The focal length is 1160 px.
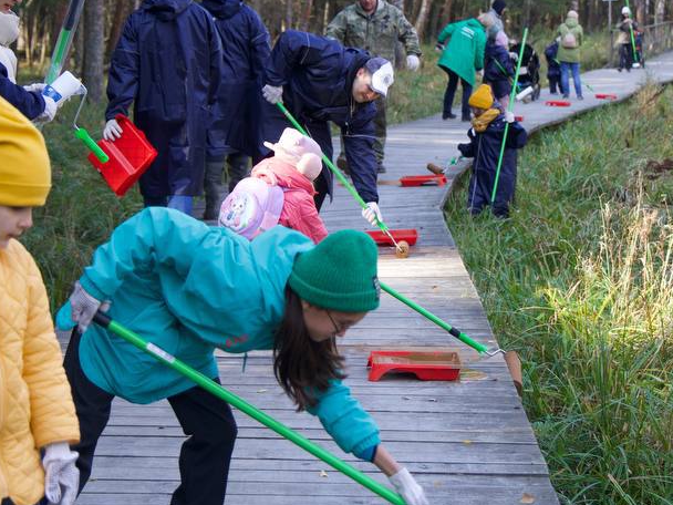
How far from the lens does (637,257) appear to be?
329 inches

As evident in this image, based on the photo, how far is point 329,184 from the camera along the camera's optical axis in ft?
27.7

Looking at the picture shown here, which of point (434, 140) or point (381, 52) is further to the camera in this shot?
point (434, 140)

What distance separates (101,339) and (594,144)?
11036 millimetres

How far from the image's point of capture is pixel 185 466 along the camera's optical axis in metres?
3.70

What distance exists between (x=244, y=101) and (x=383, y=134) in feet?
8.32

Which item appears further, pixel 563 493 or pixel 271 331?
pixel 563 493

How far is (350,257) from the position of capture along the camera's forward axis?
3.19 m

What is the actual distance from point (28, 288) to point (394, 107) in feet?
52.5

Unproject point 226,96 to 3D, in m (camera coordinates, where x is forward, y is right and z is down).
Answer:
(8.20, -0.78, -1.11)

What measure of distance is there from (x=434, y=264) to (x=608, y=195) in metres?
3.17

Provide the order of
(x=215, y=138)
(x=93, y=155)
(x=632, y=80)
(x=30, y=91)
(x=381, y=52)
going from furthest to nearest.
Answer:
1. (x=632, y=80)
2. (x=381, y=52)
3. (x=215, y=138)
4. (x=93, y=155)
5. (x=30, y=91)

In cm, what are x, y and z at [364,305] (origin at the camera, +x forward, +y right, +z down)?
(322, 8, 14)

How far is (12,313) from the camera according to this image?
2.92 m

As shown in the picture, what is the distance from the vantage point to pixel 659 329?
669cm

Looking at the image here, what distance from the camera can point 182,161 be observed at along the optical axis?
23.2ft

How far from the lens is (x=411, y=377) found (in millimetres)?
6058

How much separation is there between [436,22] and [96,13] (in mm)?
26132

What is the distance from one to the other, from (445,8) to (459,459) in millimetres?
33488

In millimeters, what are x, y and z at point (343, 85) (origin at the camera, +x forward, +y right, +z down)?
(8217, 51, -1188)

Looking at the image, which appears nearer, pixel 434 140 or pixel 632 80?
pixel 434 140

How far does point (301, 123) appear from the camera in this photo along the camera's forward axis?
8.38 metres

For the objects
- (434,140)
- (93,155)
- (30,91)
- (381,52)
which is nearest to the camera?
(30,91)
